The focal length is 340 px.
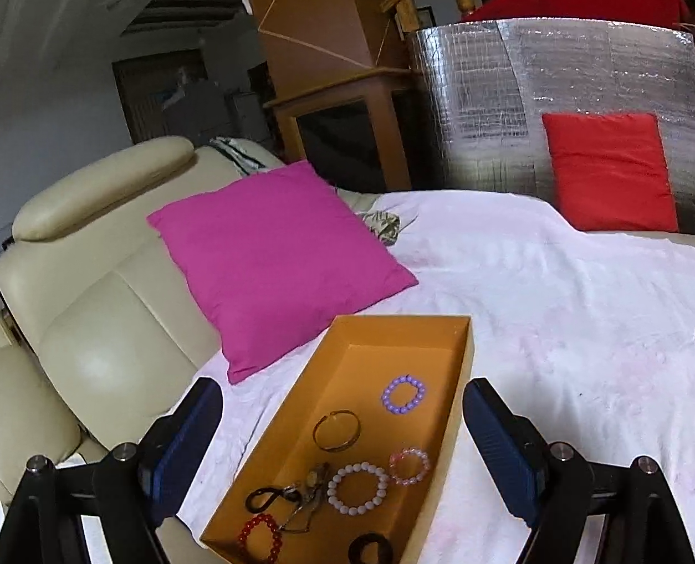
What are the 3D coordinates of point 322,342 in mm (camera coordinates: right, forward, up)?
(-35, 466, -84)

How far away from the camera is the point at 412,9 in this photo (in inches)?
35.42

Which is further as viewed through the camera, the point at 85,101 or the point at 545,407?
the point at 85,101

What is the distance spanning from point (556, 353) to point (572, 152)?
0.726 m

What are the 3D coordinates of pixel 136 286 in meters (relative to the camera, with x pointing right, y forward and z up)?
(-0.389, 0.545, -0.007)

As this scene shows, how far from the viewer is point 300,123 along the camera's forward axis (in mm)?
1069

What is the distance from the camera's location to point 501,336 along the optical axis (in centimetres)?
45.8

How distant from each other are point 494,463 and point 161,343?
0.578m

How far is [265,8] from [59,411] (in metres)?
1.300

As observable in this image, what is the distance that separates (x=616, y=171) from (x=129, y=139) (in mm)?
4650

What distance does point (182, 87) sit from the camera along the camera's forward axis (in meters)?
3.494

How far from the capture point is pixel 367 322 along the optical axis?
1.590 ft

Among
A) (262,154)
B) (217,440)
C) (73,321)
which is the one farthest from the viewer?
(262,154)

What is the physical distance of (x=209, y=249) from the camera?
556 millimetres

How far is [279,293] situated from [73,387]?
1.374 ft

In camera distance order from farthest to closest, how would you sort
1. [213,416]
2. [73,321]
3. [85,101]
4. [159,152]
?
[85,101] → [159,152] → [73,321] → [213,416]

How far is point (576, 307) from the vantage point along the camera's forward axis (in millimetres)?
457

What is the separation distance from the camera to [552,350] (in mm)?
402

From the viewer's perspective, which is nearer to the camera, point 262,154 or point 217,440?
point 217,440

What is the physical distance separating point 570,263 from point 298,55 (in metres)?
0.983

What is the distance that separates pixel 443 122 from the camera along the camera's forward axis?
1.050 m

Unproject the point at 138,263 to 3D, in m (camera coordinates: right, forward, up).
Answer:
(-0.408, 0.576, 0.039)
